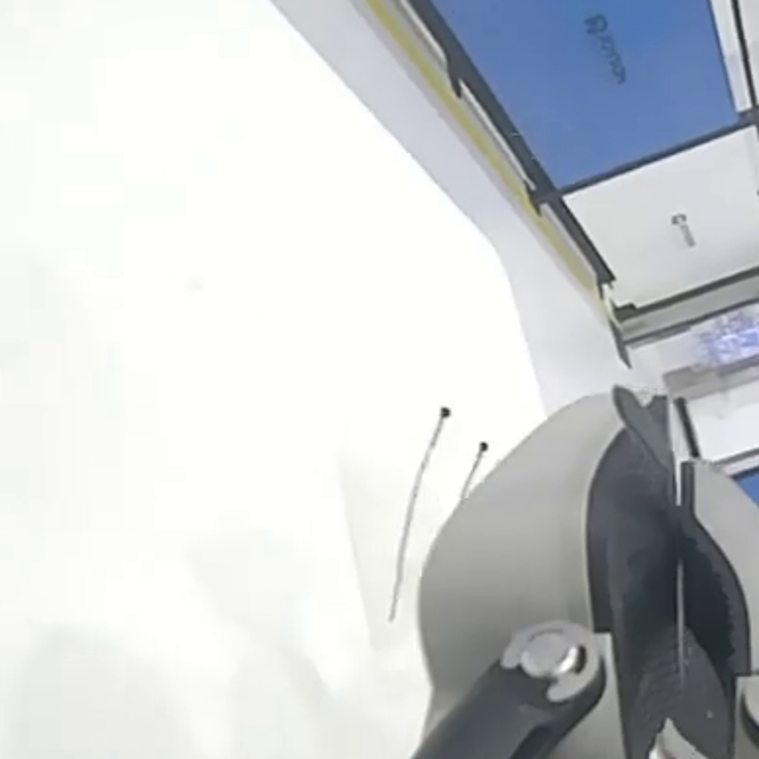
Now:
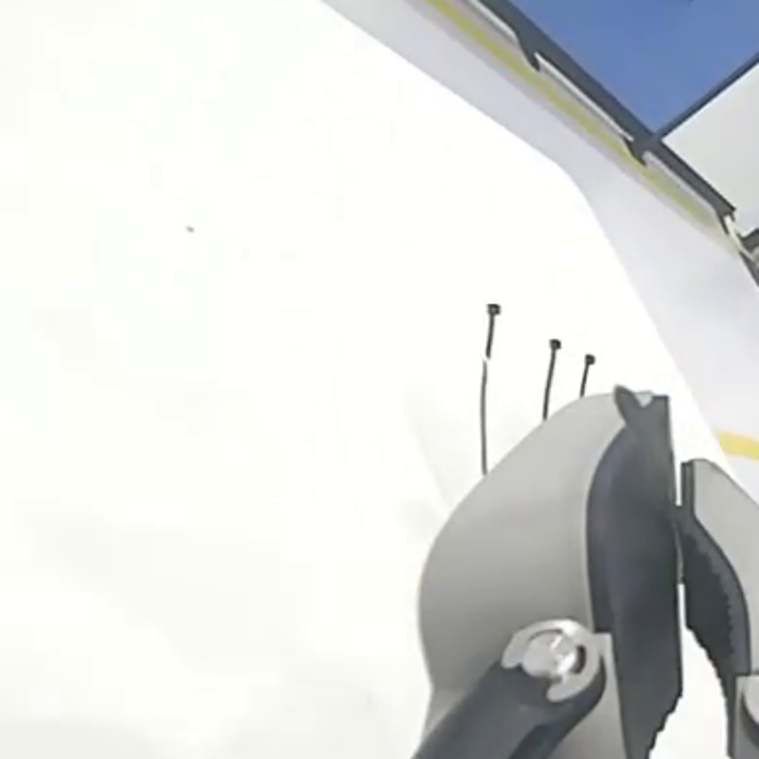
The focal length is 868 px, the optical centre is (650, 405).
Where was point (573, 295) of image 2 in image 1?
[477, 372]
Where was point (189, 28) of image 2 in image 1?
[214, 81]
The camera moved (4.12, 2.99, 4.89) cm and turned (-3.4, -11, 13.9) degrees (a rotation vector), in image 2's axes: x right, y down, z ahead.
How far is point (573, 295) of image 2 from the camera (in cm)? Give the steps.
Match in image 1: (477, 372)
Lens distortion: small
Without the rotation = (477, 372) rotated by (3.4, 11, -13.9) degrees = (635, 344)
Disparity in x = 635 - 573 = 62 px
Pixels from centre = 635 - 650 = -15 px
Depth = (focal length * move right - pixels from centre * move ahead) / disparity = (868 * 4.12 - (-15) * 4.89) / 62 = (3576.16 - (-73.35)) / 62 = 3649.51 / 62 = 58.9 cm
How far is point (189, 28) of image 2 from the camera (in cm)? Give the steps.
Match in image 1: (214, 81)
Lens distortion: small
Without the rotation = (214, 81) rotated by (3.4, 11, -13.9) degrees = (334, 139)
Disparity in x = 334 - 189 = 145 px
Pixels from centre = 334 - 650 = -316 px
Depth = (focal length * move right - pixels from centre * move ahead) / disparity = (868 * 4.12 - (-316) * 4.89) / 145 = (3576.16 - (-1545.24)) / 145 = 5121.4 / 145 = 35.3 cm
